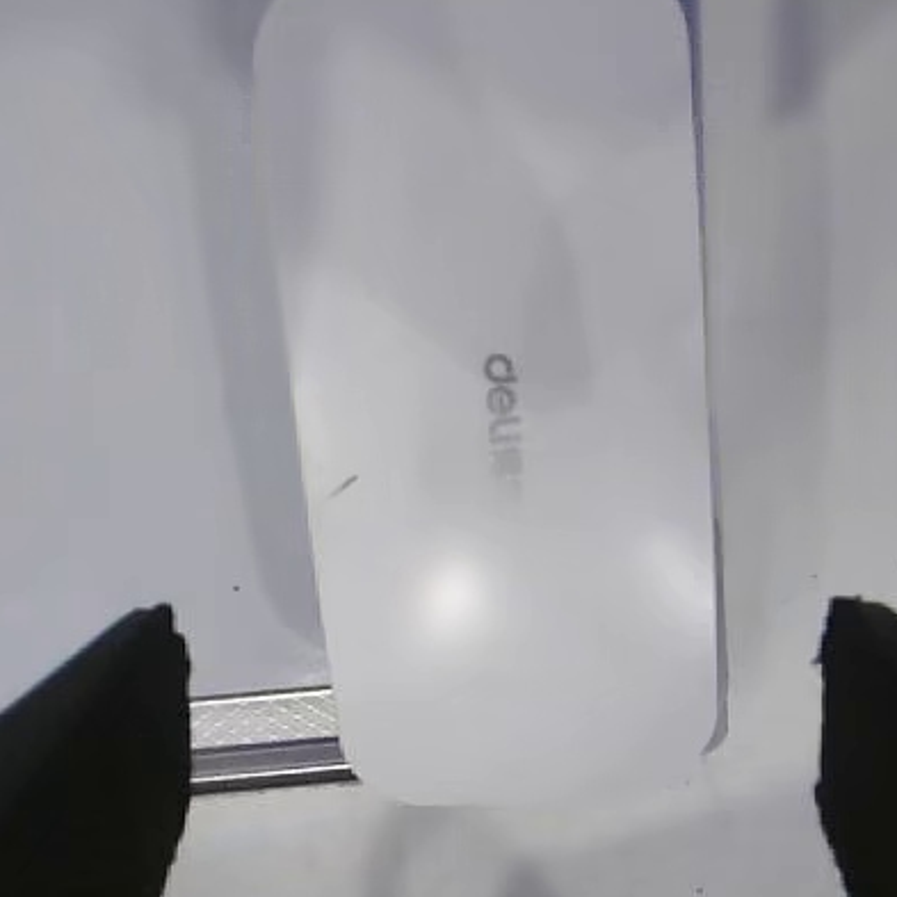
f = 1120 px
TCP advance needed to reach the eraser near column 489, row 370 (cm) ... 5.8
